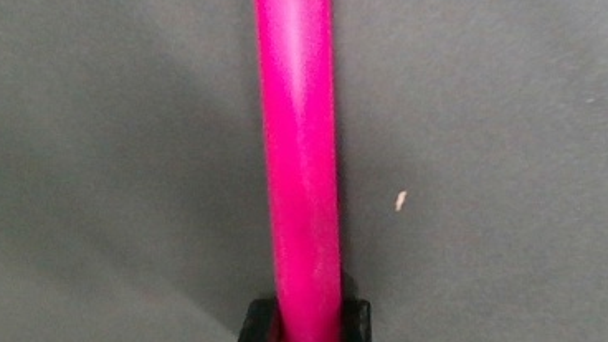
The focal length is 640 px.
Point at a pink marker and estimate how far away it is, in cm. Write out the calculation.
Pixel: (298, 184)
Edges: (269, 200), (335, 197)
Size in pixels = sqrt((335 - 269)^2 + (200 - 197)^2) = 66 px
True size: about 1.4 cm
Depth = focal length * true size / size in pixels = 640 * 1.4 / 66 = 13.6 cm
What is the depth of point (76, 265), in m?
0.16
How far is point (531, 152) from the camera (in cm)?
14.3
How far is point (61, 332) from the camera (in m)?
0.17
